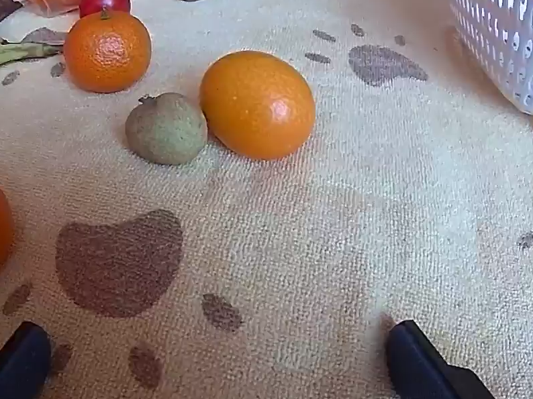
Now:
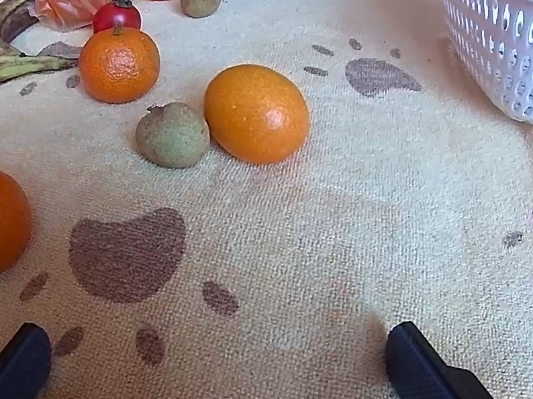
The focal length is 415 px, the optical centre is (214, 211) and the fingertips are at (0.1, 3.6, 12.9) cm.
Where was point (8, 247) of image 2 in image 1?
out of view
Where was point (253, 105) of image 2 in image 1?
[257, 97]
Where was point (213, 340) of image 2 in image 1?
[215, 360]
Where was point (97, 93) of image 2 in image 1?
[84, 82]
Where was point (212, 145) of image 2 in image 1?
[210, 140]
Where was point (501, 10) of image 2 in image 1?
out of view
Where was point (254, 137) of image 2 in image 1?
[257, 132]
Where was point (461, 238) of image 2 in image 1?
[475, 240]
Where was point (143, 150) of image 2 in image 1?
[135, 145]
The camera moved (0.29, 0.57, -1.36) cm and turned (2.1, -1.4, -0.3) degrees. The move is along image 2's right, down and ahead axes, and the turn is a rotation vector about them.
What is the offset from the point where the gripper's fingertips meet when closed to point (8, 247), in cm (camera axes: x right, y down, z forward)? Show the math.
Same point in image 1: out of view, so can't triangulate
Depth by eye ~ 12.6 cm
Right of the camera ~ -6.9 cm
Down from the camera ~ 1.2 cm
From the fingertips = (right, down, depth) - fingertips = (-6.9, 1.2, 12.6) - (0.1, 3.6, 12.9) = (-7.0, -2.4, -0.3) cm
Would closing now pinch that exact spot? no
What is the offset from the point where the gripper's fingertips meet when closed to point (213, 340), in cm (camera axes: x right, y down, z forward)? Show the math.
Same point in image 1: (215, 360)
Lens distortion: small
With the camera's turn undone = (215, 360) rotated by (-2.1, 1.4, 0.3) degrees = (224, 377)
Shift in y = 377 - 340 = 37 px
Pixels from centre = 377 - 211 = 166 px
Depth = (focal length * move down - pixels from centre * move ahead) / shift = (415 * 0.57 - 166 * (-1.36)) / 37 = (236.55 - (-225.76)) / 37 = 462.31 / 37 = 12.5 cm
Right of the camera = (x - centre x) * depth / focal length = (213 - 214) * 12.5 / 415 = 0.0 cm
Down from the camera = (y - centre y) * depth / focal length = (340 - 211) * 12.5 / 415 = 3.9 cm
From the fingertips = (right, down, depth) - fingertips = (0.0, 3.9, 12.5) - (0.1, 3.6, 12.9) = (-0.1, 0.3, -0.4) cm
Would closing now pinch that exact spot? yes
